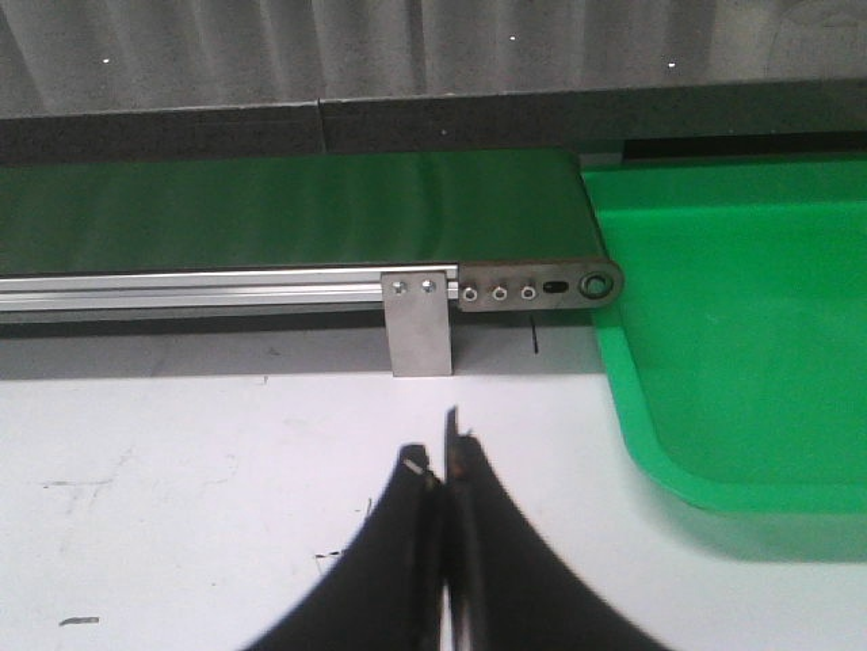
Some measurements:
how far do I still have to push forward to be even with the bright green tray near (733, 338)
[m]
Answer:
0.251
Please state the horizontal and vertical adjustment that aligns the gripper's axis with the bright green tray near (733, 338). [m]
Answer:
0.166 to the right and 0.076 down
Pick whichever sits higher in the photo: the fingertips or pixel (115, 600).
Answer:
the fingertips
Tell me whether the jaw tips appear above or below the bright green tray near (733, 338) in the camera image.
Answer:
below
